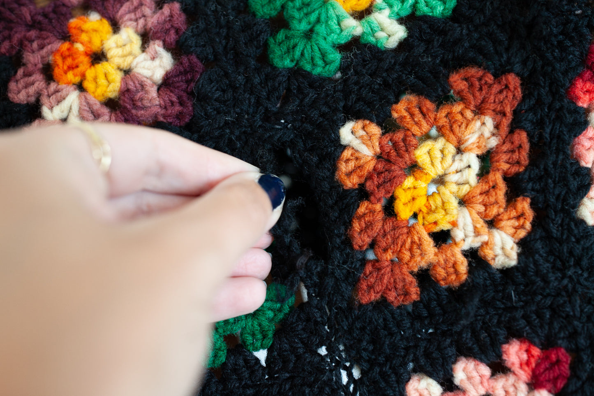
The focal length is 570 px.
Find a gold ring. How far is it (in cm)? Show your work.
Pixel: (97, 146)
Edge pixels: (83, 122), (109, 169)
Apparent span = √((109 − 83)² + (169 − 122)²) = 54 px
Real span ≈ 1.6 cm
Distance from the camera = focal length × real span ÷ apparent span = 570 × 1.6 ÷ 54 = 16.9 cm
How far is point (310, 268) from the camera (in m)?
0.212
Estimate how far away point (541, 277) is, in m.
0.194
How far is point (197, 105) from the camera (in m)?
0.219
